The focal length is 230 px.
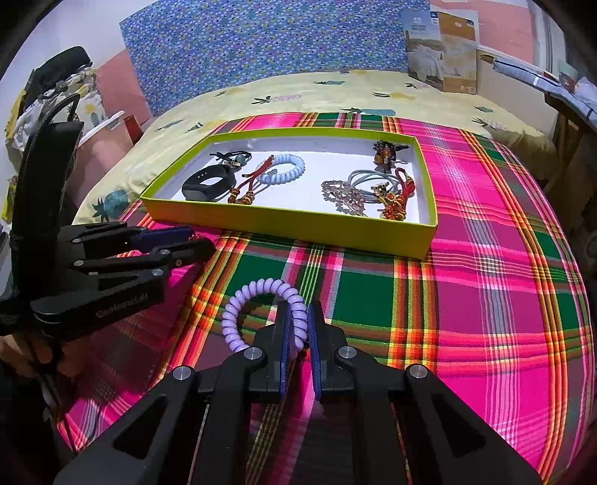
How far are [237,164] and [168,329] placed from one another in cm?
20.1

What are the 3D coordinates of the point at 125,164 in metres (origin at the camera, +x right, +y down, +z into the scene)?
(-0.607, -0.305, 0.601)

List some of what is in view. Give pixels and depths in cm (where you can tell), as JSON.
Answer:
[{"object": "lime-green tray", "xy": [291, 224], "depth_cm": 16.3}, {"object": "lilac spiral hair tie", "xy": [261, 310]}, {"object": "plaid cloth", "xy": [466, 299], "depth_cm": 12.4}]

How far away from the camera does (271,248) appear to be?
176 millimetres

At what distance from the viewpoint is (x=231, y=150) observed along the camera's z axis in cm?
30.1

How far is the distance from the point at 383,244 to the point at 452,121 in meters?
0.70

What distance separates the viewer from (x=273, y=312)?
143 millimetres

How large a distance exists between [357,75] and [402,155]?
122.2 centimetres

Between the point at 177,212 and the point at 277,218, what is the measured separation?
108mm

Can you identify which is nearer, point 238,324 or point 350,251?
point 238,324

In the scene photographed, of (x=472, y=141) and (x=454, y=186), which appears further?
(x=472, y=141)

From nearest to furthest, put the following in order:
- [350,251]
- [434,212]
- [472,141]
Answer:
1. [434,212]
2. [350,251]
3. [472,141]

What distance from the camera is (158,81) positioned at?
0.95m

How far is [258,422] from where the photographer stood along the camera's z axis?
3.88 inches

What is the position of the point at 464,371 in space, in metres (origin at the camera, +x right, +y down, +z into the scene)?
(0.100, 0.072, 0.096)

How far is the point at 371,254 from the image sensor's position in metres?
0.16

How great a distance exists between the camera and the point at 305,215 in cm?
15.1

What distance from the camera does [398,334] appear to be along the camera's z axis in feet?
0.40
